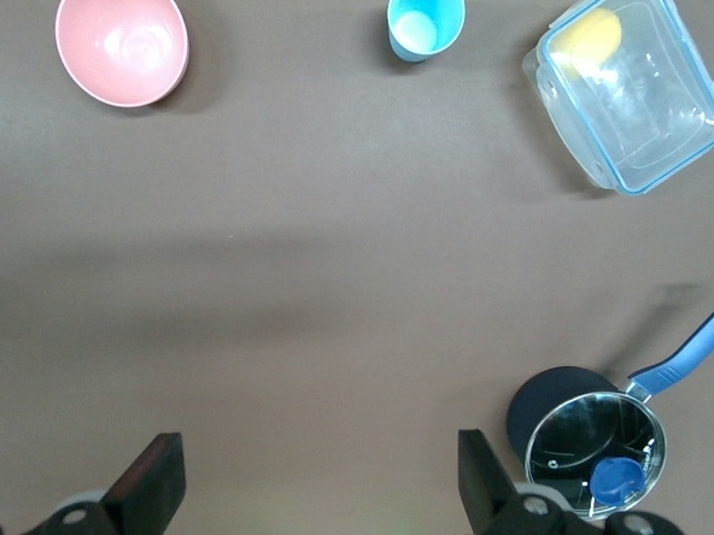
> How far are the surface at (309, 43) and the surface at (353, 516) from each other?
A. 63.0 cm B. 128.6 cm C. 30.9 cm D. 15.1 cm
A
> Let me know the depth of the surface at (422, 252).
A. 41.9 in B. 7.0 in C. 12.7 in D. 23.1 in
D
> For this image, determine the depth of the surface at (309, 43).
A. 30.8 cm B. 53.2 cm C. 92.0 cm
B
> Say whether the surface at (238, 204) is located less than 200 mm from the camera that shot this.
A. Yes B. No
B
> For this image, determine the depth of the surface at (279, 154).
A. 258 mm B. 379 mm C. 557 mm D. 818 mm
C
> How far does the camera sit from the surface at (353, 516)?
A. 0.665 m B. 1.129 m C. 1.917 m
A
